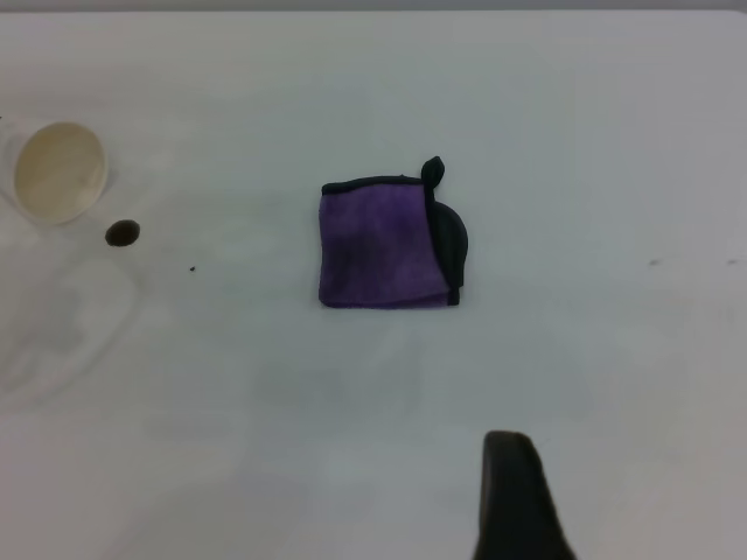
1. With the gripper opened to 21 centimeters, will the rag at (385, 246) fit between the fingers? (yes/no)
yes
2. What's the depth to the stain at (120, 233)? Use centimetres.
60.8 centimeters
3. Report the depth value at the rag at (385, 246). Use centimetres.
57.7 centimeters
